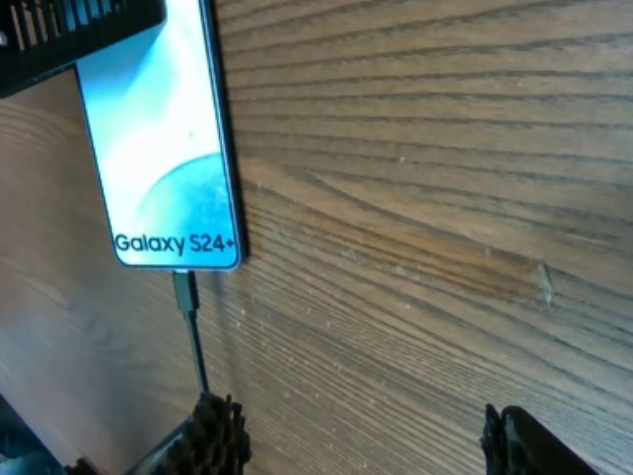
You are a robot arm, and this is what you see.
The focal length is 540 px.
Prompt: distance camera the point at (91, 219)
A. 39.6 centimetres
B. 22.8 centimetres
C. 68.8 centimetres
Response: A

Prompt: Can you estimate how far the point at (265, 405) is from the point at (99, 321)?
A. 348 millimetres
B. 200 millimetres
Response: B

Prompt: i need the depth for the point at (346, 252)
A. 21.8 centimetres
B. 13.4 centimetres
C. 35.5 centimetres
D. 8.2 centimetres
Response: A

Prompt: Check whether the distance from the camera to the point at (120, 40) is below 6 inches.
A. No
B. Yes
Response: A

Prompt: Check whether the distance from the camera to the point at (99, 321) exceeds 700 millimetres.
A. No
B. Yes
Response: A

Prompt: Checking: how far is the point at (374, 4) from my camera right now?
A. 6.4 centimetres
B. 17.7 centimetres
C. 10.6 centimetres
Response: B

